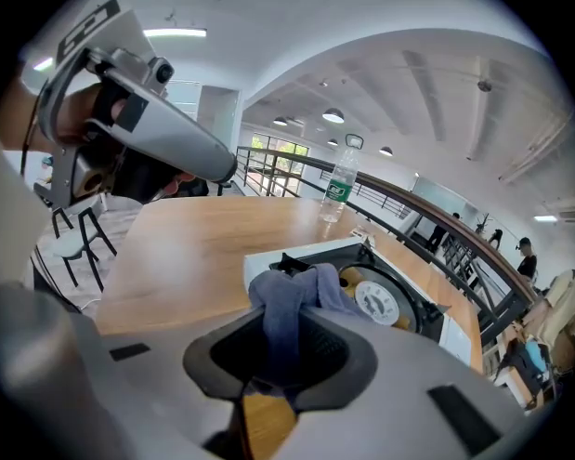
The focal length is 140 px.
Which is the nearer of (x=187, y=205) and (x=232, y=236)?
(x=232, y=236)

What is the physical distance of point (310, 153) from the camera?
6015 mm

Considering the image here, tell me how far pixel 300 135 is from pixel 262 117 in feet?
5.66

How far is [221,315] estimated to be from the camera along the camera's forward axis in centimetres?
16.3

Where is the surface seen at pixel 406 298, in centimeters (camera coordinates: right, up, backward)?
(17.7, -10.0, -15.7)

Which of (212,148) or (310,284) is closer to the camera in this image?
(212,148)

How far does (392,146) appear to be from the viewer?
4189 millimetres

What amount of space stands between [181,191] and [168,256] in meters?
1.30

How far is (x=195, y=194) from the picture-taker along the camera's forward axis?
1.23 m

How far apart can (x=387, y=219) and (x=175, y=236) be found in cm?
618.9

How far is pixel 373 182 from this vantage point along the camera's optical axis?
0.78m

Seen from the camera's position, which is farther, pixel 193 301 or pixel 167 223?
pixel 167 223

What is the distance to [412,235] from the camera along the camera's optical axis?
14.149 feet

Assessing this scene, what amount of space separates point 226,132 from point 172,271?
393.4 centimetres

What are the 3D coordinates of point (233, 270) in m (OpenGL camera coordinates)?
(-0.098, -0.074, -0.239)

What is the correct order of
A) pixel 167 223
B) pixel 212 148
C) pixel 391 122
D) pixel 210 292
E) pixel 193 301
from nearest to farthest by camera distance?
1. pixel 212 148
2. pixel 193 301
3. pixel 210 292
4. pixel 167 223
5. pixel 391 122

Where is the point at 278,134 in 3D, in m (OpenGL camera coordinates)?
(-0.367, 3.941, -5.147)

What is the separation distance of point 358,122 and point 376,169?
199.9 centimetres

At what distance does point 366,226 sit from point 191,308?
2.411 feet

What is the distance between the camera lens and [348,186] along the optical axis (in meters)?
0.49

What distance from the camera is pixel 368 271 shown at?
19.7 centimetres

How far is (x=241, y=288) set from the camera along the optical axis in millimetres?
211

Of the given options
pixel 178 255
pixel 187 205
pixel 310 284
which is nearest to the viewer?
pixel 310 284
